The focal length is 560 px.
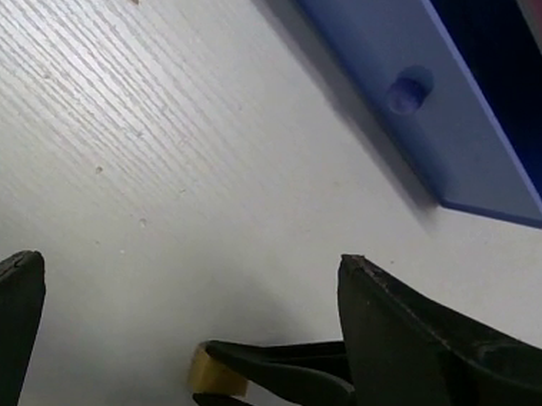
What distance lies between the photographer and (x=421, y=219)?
0.392 m

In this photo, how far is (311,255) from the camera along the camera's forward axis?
0.339 meters

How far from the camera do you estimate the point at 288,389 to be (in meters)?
0.255

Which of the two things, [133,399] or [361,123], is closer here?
[133,399]

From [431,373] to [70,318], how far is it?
0.679 feet

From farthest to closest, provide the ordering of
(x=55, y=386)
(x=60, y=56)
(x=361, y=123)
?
(x=361, y=123) → (x=55, y=386) → (x=60, y=56)

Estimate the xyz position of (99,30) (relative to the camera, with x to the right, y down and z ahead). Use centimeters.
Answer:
(-7.7, -7.7, 24.4)

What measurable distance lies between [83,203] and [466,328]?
0.196 meters

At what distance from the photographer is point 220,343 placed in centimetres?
29.8

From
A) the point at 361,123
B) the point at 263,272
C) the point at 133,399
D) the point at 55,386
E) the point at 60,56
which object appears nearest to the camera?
the point at 60,56

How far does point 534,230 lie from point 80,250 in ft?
1.222

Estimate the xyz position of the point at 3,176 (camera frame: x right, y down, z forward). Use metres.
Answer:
(-0.114, -0.011, 0.229)

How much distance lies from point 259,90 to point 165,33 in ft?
0.200

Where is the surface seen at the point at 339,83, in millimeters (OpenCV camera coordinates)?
(39, -69, 331)

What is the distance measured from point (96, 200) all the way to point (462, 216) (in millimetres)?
272

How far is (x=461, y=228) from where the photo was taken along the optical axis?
41.9cm

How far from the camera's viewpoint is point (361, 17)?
284mm

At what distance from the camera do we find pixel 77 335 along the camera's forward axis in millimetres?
260

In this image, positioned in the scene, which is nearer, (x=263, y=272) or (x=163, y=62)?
(x=163, y=62)

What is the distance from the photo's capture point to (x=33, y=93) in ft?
0.758

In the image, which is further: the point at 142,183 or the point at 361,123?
the point at 361,123

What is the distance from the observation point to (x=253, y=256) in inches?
12.36

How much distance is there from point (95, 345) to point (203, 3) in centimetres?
17.5
